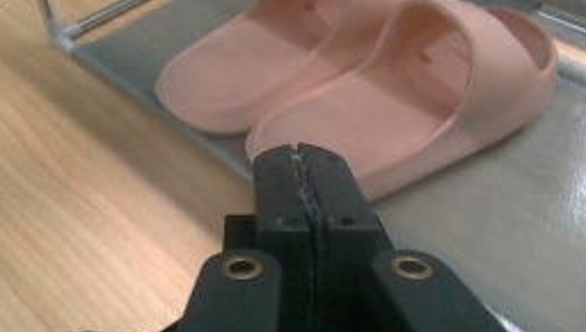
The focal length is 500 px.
Tell me which of point [518, 321] and point [550, 211] sits nearer to the lens.
=> point [518, 321]
Work out which of point [410, 170] and point [561, 138] is closer to the camera.
=> point [410, 170]
Please tell me the depth of point [143, 40] as seen from the camera. (in cm) Leave out the unit.
=> 42
